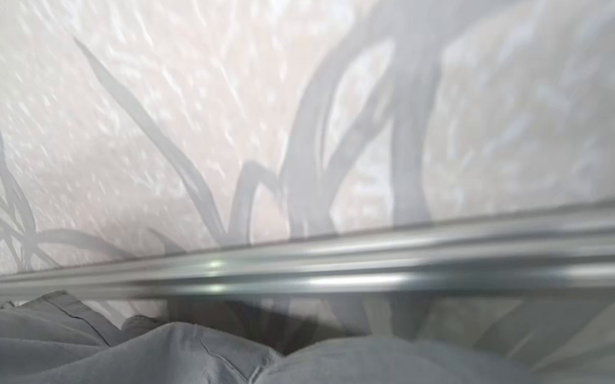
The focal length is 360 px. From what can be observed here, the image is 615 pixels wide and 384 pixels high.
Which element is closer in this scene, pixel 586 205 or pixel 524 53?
pixel 524 53

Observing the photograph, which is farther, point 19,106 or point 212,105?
point 19,106

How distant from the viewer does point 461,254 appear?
228 millimetres

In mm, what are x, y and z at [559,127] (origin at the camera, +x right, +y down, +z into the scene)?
(120, -28, 213)

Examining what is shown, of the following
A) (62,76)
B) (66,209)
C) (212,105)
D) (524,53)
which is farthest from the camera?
(66,209)

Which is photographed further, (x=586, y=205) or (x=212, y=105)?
(x=212, y=105)

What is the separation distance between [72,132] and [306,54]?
0.779 ft

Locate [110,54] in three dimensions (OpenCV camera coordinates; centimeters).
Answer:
(-14.9, -9.8, 25.6)

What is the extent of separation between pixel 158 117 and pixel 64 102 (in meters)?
0.103

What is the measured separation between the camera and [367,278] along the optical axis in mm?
252

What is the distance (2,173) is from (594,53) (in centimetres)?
52.9

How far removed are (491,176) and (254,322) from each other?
0.258 m

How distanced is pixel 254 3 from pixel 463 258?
0.183 metres

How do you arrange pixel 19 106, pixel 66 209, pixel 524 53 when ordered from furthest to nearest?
pixel 66 209
pixel 19 106
pixel 524 53

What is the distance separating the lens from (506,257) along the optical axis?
8.58 inches

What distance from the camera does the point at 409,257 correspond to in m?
0.241

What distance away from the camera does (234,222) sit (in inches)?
12.17

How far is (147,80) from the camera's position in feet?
0.852

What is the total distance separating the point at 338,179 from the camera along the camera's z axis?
0.260 m

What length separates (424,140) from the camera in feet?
0.761

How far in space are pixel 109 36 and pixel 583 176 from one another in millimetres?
301

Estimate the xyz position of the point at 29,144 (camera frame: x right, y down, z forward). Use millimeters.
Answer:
(-297, -50, 336)

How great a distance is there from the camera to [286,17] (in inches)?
8.50
